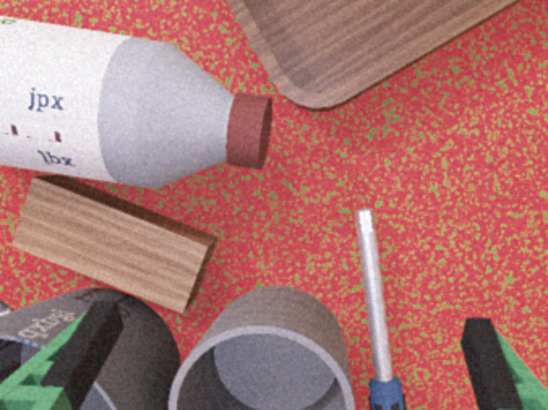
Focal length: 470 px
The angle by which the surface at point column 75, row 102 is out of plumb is 90 degrees.
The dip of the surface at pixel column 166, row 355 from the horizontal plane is 84 degrees.
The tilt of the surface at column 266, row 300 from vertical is 2 degrees.
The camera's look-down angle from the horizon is 80 degrees.
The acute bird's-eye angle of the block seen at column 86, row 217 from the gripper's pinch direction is 20 degrees.
